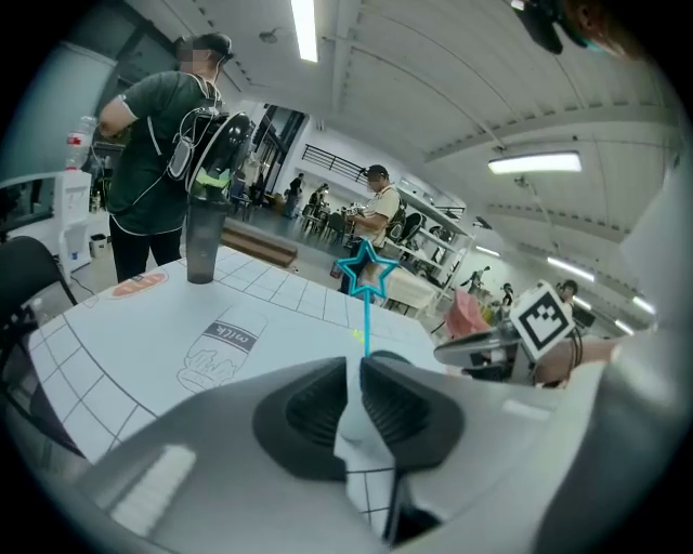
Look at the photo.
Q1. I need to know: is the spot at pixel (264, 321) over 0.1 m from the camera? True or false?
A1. True.

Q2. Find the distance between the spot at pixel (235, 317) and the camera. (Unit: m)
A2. ~0.271 m.

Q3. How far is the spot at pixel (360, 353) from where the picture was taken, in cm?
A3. ~33.4 cm.

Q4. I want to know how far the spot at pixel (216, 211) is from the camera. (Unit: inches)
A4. ~10.0 in.

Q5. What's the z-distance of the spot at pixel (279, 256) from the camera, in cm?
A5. ~244.0 cm.

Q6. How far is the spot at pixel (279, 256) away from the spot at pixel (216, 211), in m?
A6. ~2.354 m.

